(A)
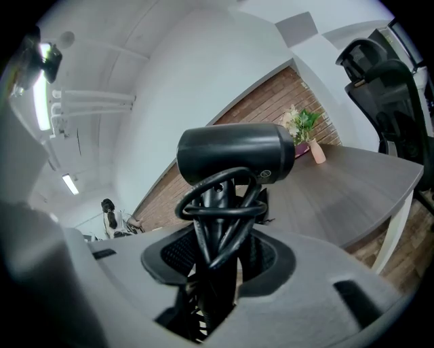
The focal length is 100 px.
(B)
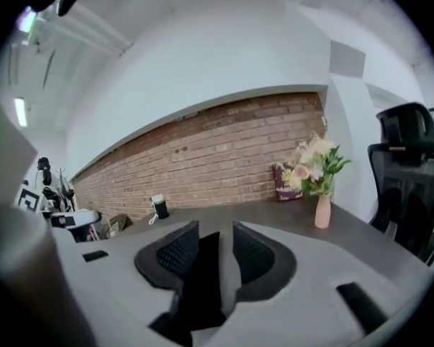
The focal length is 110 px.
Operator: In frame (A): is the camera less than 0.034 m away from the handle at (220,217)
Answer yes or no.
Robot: No
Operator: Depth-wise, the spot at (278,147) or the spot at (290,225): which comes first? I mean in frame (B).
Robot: spot at (290,225)
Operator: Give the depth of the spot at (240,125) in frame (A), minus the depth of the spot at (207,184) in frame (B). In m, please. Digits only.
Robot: -0.670
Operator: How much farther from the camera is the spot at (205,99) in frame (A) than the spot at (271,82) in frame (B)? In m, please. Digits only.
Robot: 0.345
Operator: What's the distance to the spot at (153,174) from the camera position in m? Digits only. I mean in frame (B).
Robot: 0.862
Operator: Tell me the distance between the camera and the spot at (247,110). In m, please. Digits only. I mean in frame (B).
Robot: 0.643
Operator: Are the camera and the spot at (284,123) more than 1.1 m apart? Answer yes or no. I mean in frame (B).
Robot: No
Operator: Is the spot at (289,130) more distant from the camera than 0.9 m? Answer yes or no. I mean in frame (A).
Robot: No
